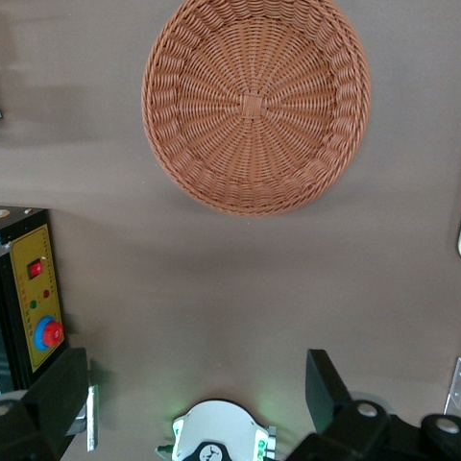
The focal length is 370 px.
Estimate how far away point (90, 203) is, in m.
0.614
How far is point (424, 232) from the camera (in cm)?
55.2
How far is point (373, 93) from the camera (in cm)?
49.9
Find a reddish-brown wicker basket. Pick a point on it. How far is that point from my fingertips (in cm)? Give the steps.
Where the fingertips would meet: pixel (199, 354), depth ≈ 16.3 cm
Reddish-brown wicker basket: pixel (255, 91), depth ≈ 51.2 cm
Forward = object depth - fingertip depth = 51.2 - 16.3 = 34.9 cm
Right of the fingertips ≈ 5.1 cm
Down from the fingertips ≈ -25.1 cm
Straight-line distance = √(forward² + right² + down²) = √(34.9² + 5.1² + (-25.1)²) = 43.3 cm
